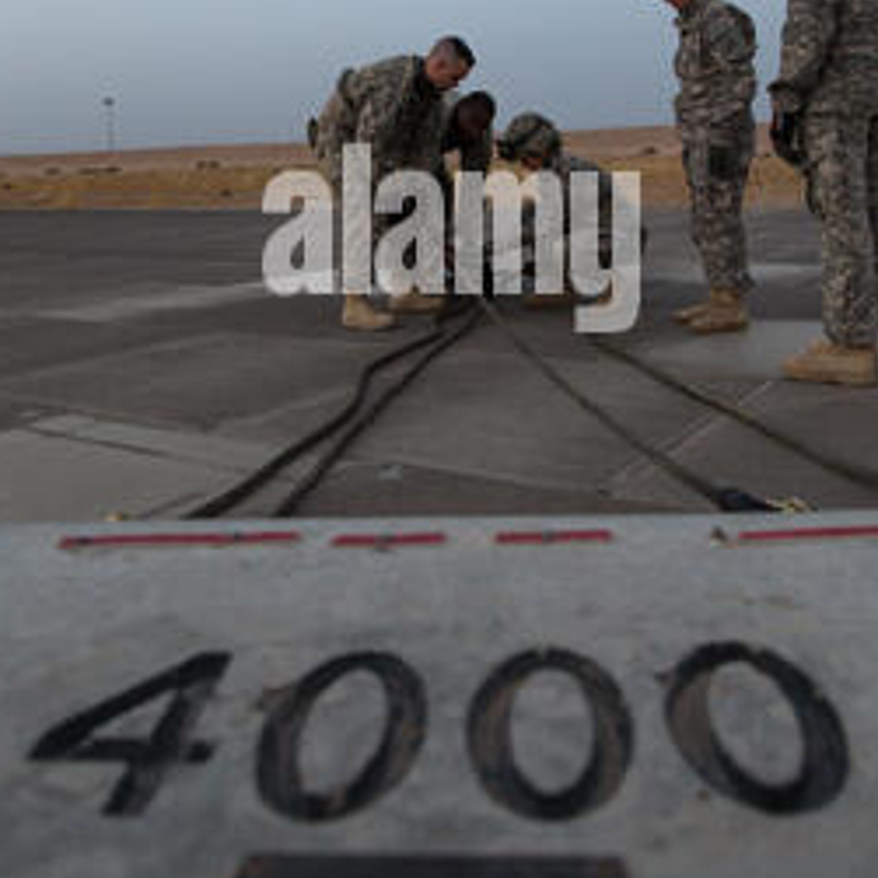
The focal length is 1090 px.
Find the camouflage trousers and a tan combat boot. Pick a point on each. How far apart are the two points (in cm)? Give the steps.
Camouflage trousers: pixel (855, 218), depth ≈ 341.7 cm
Tan combat boot: pixel (834, 365), depth ≈ 351.4 cm
Offset across the image ≈ 47.1 cm
Depth offset = 351.4 − 341.7 = 9.7 cm
Total distance = √(offset across the image² + depth offset²) = √(47.1² + 9.7²) = 48.1 cm
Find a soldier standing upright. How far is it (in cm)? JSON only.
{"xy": [844, 75], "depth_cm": 342.7}
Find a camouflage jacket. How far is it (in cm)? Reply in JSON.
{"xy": [848, 5], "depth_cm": 340.7}
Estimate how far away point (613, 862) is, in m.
1.410
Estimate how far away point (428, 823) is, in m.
1.464
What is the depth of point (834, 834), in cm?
144.2
